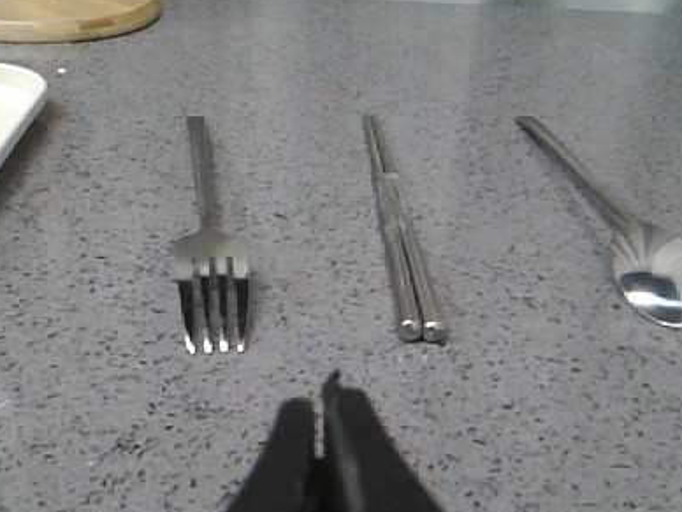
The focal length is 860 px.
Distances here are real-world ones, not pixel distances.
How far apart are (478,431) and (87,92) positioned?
0.28 meters

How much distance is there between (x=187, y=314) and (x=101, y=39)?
293 mm

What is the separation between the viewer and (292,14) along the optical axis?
58.3 cm

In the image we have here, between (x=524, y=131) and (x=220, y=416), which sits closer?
(x=220, y=416)

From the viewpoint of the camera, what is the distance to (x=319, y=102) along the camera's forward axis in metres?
0.44

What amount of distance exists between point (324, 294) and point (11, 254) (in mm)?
108

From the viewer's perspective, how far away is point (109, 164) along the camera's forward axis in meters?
0.36

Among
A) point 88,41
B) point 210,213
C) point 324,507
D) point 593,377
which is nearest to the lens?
point 324,507

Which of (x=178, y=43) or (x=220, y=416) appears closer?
(x=220, y=416)

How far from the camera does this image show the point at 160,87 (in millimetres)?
443

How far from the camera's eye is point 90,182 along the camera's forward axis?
0.34 meters

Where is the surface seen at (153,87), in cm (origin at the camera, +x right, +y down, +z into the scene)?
(-9.7, -8.7, 44.2)

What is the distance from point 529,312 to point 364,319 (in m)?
0.06

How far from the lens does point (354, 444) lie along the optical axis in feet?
0.32

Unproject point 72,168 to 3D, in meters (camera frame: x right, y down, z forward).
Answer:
(-0.111, -0.036, 0.354)

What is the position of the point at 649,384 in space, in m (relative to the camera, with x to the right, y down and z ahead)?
(0.091, 0.038, 0.261)

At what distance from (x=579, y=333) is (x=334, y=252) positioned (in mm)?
88

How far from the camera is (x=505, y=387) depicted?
25.4 cm

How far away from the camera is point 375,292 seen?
291 mm

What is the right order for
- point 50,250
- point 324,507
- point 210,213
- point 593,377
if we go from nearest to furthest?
point 324,507 → point 593,377 → point 50,250 → point 210,213

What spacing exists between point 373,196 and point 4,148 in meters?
0.15

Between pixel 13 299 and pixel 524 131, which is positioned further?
pixel 524 131

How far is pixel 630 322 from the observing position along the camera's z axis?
0.29m
